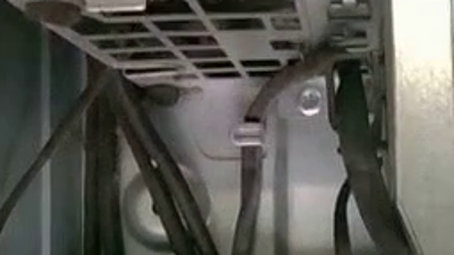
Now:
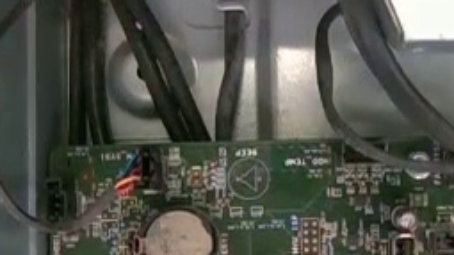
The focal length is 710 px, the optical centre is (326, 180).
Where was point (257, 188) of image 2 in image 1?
out of view
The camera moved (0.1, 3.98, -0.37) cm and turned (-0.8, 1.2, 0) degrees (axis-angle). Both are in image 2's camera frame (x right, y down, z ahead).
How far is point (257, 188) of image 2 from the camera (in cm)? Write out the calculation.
In image 1: out of view, so can't triangulate
Depth by eye: about 21.0 cm
